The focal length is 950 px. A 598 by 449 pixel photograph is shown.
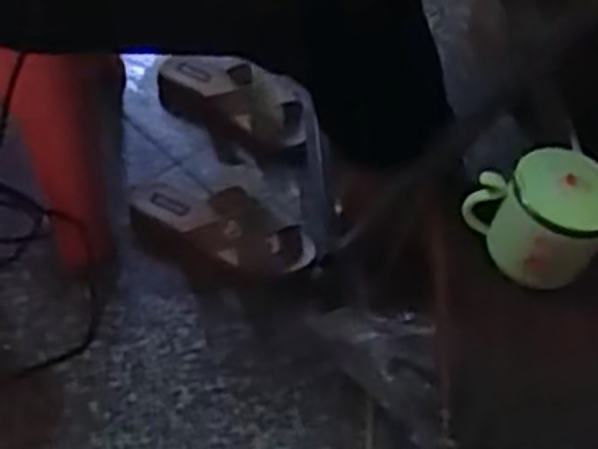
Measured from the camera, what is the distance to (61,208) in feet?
4.084

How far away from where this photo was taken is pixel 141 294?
1234 mm

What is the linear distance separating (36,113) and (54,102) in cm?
2.5

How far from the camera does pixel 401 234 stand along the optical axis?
3.456 ft

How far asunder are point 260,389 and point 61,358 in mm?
247

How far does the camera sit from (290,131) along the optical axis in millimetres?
1523

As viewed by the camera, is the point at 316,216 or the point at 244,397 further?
the point at 316,216

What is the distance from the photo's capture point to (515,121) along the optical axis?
3.417ft

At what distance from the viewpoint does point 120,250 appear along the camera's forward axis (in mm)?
1290

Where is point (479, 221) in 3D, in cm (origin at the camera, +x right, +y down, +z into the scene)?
(15.0, -0.3, 78.6)

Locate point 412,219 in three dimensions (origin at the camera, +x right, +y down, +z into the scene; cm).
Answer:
(12.5, -0.5, 104.7)

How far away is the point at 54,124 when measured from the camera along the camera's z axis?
1.167m

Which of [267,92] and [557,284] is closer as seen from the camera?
[557,284]

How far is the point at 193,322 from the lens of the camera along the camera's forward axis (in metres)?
1.209

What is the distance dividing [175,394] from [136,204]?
0.324 meters

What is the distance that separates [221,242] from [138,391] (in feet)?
0.765

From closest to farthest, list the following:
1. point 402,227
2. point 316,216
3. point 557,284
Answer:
point 557,284 → point 402,227 → point 316,216

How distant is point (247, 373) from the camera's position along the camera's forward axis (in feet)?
3.773

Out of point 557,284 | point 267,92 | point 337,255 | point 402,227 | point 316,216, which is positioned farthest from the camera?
point 267,92

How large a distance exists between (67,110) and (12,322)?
281 mm

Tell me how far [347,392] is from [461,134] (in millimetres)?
328

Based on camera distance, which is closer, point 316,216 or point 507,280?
point 507,280

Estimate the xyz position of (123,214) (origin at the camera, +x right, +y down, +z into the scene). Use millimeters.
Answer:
(-239, -13, 1304)
